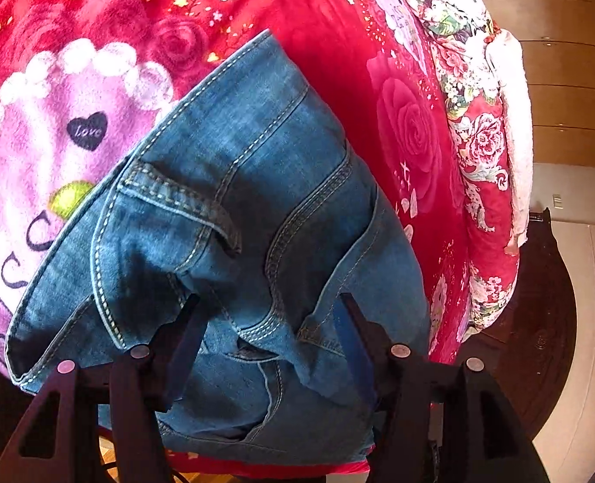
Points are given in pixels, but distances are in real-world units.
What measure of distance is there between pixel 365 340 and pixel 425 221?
14.31 inches

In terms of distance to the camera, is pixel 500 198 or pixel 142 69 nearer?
pixel 142 69

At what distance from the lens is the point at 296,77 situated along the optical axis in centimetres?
12.7

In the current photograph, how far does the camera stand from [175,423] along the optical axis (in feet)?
0.376

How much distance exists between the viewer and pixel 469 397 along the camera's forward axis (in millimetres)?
55

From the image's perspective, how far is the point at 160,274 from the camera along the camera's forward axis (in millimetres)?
104

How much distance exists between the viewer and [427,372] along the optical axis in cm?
6.8

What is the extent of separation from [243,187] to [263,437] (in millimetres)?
178

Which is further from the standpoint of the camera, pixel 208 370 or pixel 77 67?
pixel 208 370

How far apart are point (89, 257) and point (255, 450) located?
18.2 centimetres

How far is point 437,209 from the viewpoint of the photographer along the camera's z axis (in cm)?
44.6

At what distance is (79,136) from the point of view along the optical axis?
8.0 centimetres

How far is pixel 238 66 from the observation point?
10.9 centimetres

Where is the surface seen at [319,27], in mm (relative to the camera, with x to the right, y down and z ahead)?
(26, -191, 185)

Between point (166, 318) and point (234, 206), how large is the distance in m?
0.062

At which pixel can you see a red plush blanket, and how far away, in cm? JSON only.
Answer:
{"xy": [319, 22], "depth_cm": 18.5}

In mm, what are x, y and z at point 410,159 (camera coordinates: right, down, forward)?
(157, -109, 334)

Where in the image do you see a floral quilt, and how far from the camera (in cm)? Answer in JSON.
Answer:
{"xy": [471, 126], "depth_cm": 47.7}

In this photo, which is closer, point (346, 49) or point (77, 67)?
point (77, 67)
